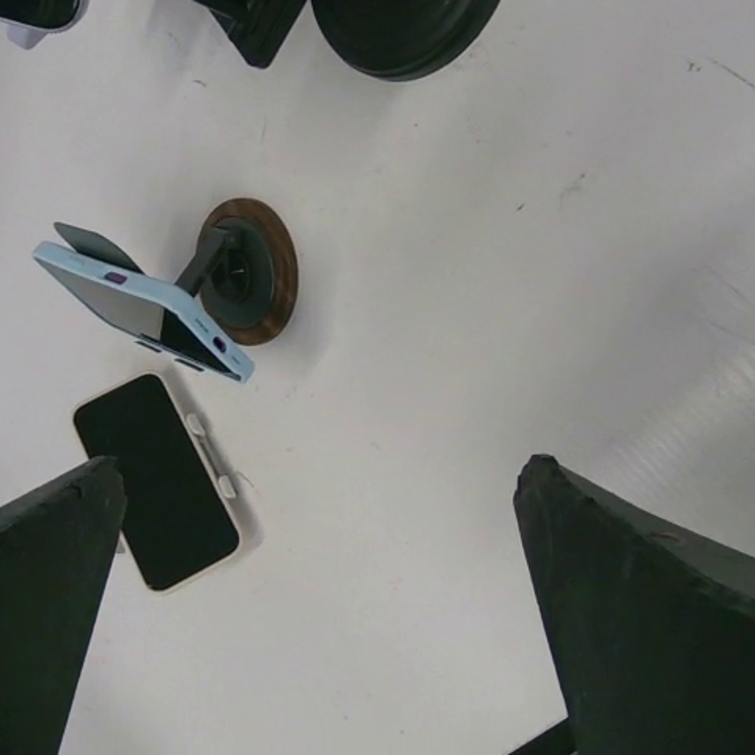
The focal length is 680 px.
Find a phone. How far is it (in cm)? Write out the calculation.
Location: (181, 530)
Edges: (115, 388), (206, 569)
Size in pixels = √((206 - 115)² + (569 - 388)²) = 203 px
Physical size ≈ 14.6 cm
Distance from the camera = focal length · physical size / size in pixels = 680 · 14.6 / 203 = 48.9 cm
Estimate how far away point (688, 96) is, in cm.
25.5
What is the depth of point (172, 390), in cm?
52.0
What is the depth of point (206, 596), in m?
0.543
